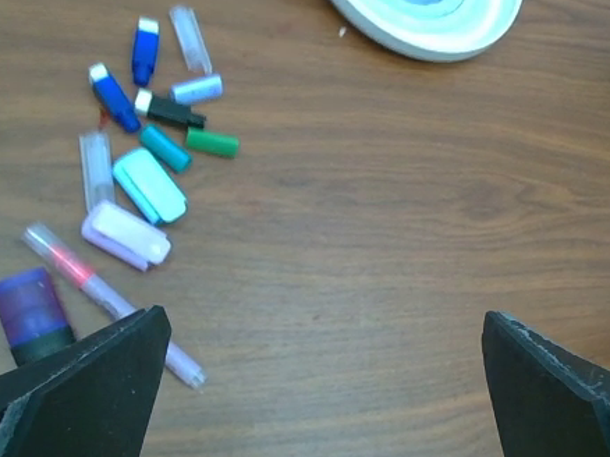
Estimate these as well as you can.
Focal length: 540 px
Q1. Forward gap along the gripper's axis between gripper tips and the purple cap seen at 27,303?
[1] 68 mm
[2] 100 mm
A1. 1

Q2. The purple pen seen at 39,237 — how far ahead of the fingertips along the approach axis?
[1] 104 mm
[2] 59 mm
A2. 1

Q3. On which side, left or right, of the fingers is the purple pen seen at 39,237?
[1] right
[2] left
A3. 2

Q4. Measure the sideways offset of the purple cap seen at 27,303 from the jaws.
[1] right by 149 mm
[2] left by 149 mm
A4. 2

